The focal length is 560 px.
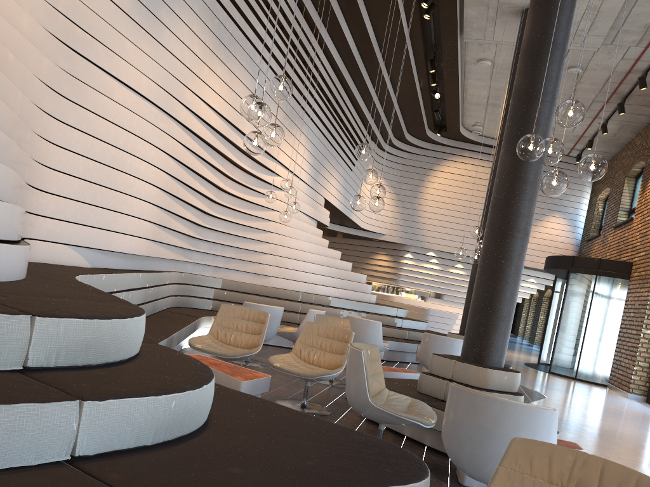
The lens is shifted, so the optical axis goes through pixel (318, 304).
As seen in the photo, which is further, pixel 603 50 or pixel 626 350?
pixel 626 350

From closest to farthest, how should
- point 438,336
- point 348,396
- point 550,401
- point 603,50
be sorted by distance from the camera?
1. point 348,396
2. point 438,336
3. point 550,401
4. point 603,50

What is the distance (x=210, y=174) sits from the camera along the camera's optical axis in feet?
23.3

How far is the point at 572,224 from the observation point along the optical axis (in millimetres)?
16788

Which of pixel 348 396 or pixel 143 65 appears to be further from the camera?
pixel 143 65

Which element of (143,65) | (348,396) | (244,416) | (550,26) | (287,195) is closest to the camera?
(244,416)

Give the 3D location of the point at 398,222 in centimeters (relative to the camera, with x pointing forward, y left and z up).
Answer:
(1690, -243, 247)

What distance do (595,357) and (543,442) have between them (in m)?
11.7

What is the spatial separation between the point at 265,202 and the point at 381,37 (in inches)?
161

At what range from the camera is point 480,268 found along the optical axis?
15.9 feet

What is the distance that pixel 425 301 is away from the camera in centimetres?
1812

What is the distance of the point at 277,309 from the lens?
6.75m

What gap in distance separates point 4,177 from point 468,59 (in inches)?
425

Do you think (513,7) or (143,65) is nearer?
(143,65)

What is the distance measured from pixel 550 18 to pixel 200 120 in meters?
3.65

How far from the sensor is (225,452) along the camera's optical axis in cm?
184

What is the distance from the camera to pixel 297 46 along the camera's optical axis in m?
8.75

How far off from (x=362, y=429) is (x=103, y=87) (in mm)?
3541

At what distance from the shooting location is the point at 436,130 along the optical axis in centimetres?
1594

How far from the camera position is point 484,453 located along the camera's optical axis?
9.21 feet

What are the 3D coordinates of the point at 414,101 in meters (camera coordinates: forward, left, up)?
(13.38, -2.29, 4.84)

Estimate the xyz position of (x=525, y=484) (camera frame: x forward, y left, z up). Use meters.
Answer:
(1.89, -0.70, -0.61)

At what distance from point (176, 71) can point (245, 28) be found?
1724 mm
